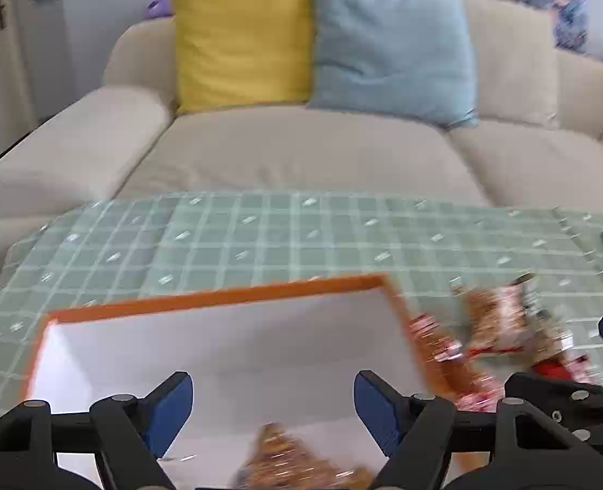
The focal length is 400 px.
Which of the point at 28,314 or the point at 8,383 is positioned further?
the point at 28,314

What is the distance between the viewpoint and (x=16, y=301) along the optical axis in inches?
17.82

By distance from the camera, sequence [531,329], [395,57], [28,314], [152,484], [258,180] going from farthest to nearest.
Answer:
[395,57] → [258,180] → [28,314] → [531,329] → [152,484]

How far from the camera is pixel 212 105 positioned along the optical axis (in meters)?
1.033

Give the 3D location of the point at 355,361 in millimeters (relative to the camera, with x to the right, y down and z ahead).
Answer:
(56, 117, 395)

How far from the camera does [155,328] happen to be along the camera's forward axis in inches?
12.68

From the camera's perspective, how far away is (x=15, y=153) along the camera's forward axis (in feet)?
2.265

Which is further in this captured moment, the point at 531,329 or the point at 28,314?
the point at 28,314

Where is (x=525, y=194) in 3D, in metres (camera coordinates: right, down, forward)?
(0.448, -0.109, 0.714)

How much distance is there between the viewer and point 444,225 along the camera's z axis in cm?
61.8

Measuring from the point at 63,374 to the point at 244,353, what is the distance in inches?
6.65

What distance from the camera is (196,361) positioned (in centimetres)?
35.7

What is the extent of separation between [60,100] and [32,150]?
6.695 feet

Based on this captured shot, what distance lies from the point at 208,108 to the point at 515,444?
109.5 centimetres

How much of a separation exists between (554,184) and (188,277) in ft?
2.492

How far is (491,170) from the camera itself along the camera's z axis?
2.566 ft

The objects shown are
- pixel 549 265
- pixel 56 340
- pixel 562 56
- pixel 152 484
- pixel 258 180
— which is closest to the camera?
pixel 152 484

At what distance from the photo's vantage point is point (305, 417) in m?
0.346

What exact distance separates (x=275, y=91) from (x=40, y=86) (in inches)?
85.88

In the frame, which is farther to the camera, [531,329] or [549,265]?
[549,265]

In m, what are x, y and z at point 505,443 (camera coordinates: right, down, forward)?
(0.043, 0.040, 0.069)

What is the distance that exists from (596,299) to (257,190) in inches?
22.72

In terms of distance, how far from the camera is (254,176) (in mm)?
708
